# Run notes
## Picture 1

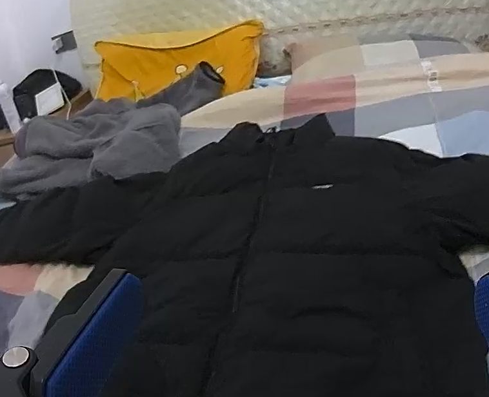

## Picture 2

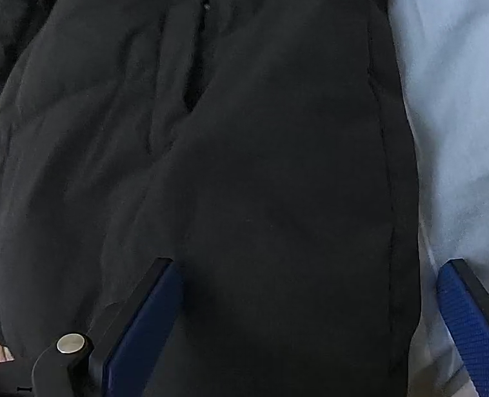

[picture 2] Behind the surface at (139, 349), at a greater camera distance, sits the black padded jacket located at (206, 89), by 2.3 inches.
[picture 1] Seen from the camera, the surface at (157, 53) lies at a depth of 50.4 inches.
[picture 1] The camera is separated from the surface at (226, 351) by 15.6 inches.
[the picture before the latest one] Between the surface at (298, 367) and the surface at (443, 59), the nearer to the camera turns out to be the surface at (298, 367).
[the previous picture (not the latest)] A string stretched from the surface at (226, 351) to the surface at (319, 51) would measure 40.1 inches.
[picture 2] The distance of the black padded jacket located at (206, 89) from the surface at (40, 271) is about 5.4 inches.
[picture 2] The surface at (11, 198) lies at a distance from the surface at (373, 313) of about 8.7 inches.
